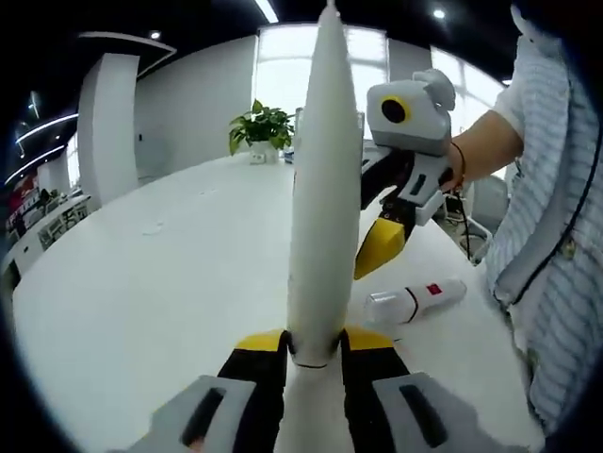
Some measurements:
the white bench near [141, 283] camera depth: 0.186 m
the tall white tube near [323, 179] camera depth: 0.067 m
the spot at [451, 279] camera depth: 0.179 m
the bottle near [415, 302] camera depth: 0.157 m
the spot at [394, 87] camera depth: 0.121 m
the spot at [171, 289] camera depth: 0.188 m
